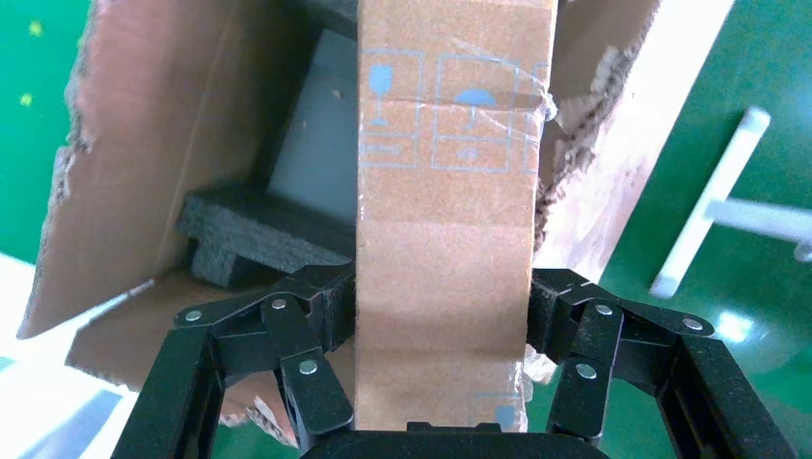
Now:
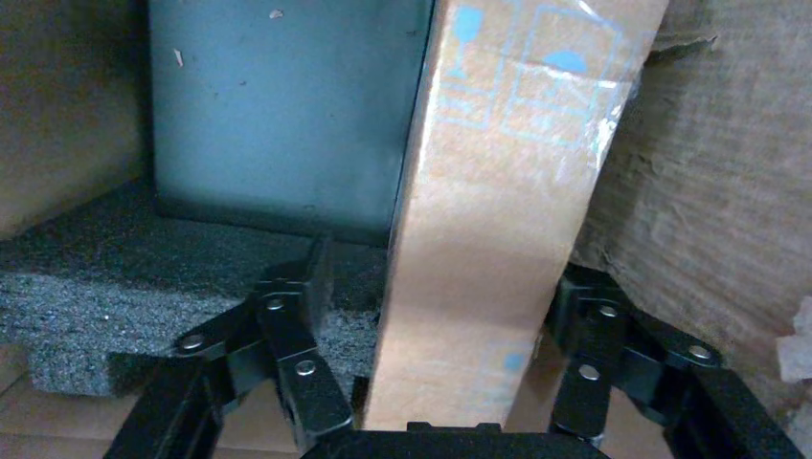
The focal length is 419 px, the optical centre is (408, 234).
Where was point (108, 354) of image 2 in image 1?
[237, 256]
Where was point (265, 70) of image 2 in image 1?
[345, 140]
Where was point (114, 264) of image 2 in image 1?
[253, 214]
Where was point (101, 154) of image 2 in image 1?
[244, 162]
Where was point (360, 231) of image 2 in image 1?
hidden
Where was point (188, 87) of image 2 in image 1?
[303, 139]
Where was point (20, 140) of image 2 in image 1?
[225, 146]
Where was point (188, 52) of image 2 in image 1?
[309, 122]
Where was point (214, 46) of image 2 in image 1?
[323, 123]
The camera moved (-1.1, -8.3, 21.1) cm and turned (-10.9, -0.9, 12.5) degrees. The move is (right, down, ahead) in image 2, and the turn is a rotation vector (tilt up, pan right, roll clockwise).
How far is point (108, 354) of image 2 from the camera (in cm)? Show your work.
Same point in image 1: (237, 256)
Lens distortion: small
Corrected for the turn = (237, 256) rotated by (10.9, 0.9, -12.5) degrees = (245, 212)
Parallax in y = 212 − 354 = -142 px
Pixels from centre = 212 − 234 = -22 px
Depth = (focal length × move down − pixels from centre × move ahead) ÷ parallax = (419 × (-8.3) − (-22) × 21.1) ÷ (-142) = (-3477.7 − (-464.2)) ÷ (-142) = -3013.5 ÷ (-142) = 21.2 cm
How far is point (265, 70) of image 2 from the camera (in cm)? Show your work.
Same point in image 1: (345, 140)
Lens distortion: small
Corrected for the turn = (345, 140) rotated by (10.9, 0.9, -12.5) degrees = (319, 69)
Parallax in x = 319 − 265 = 54 px
Pixels from centre = 319 − 408 = -89 px
Depth = (focal length × move right − pixels from centre × move ahead) ÷ parallax = (419 × (-1.1) − (-89) × 21.1) ÷ 54 = (-460.9 − (-1877.9)) ÷ 54 = 1417 ÷ 54 = 26.2 cm
